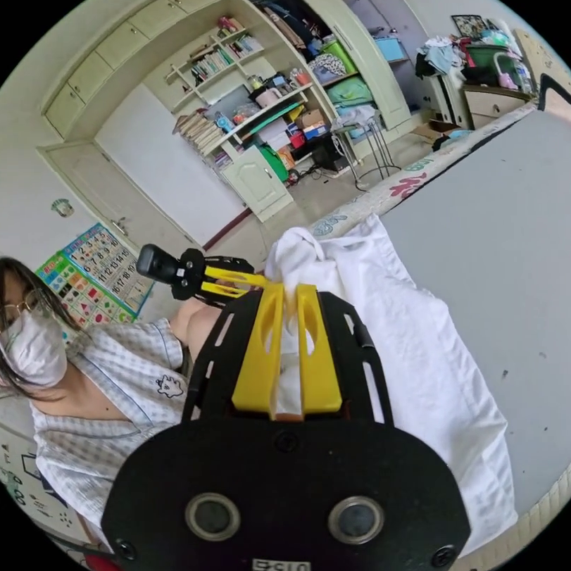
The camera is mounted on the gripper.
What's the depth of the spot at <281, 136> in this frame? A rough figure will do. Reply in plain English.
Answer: I'd estimate 1.9 metres.
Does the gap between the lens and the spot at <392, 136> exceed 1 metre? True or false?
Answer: true
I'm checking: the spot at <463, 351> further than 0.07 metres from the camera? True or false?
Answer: true
